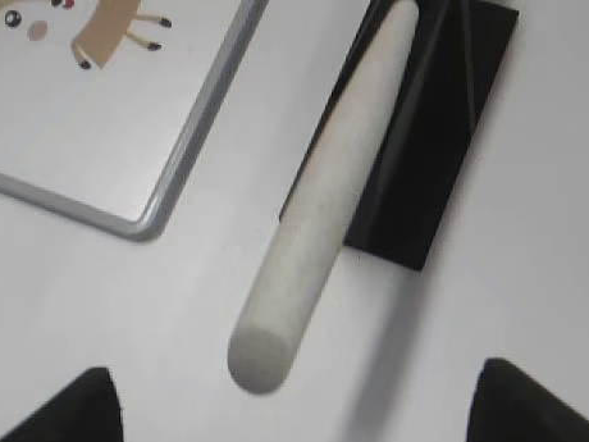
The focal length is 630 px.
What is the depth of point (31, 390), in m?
0.311
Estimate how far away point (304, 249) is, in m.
0.165
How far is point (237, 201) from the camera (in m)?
0.327
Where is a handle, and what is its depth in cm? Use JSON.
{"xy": [298, 261], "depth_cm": 16.4}
